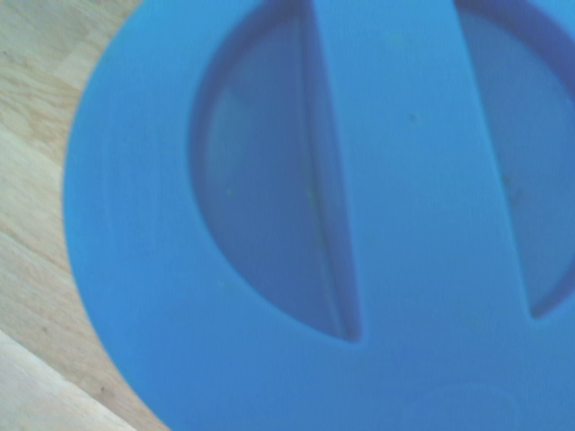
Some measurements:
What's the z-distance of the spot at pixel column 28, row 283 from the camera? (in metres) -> approximately 0.340 m
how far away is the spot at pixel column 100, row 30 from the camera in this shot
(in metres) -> approximately 0.396 m
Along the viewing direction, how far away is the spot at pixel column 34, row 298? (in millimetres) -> approximately 337 mm
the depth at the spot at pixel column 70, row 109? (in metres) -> approximately 0.376 m
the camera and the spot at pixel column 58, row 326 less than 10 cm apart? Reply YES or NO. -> NO
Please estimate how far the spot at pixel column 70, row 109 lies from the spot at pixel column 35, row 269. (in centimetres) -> approximately 11.2 cm
